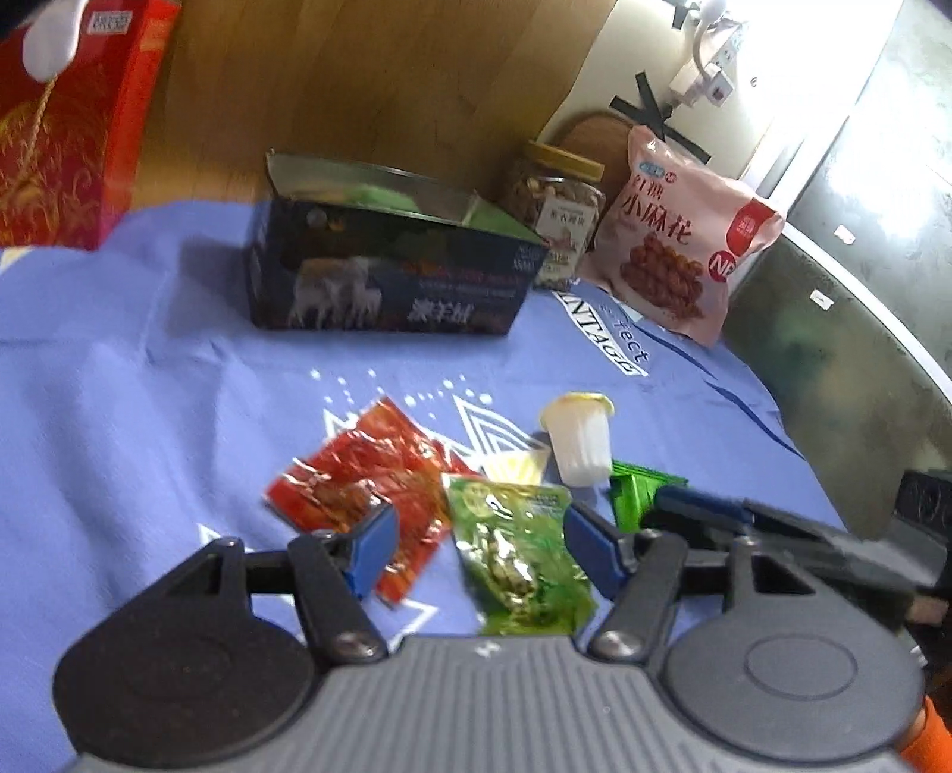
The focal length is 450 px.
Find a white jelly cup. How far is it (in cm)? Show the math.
Pixel: (579, 439)
Edges: (574, 487), (578, 392)
Size in pixels = √((578 - 574)² + (487 - 392)²) = 95 px
Physical size ≈ 5.5 cm
Distance from the camera = focal length × physical size / size in pixels = 450 × 5.5 / 95 = 26.1 cm
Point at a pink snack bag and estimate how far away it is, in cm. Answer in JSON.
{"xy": [678, 232], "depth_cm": 48.1}
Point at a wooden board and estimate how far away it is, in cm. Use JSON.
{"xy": [357, 77], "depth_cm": 31.6}
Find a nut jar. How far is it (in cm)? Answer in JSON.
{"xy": [556, 202], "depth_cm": 41.3}
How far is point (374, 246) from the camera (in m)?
0.239
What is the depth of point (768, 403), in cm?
54.1
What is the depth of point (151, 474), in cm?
14.0
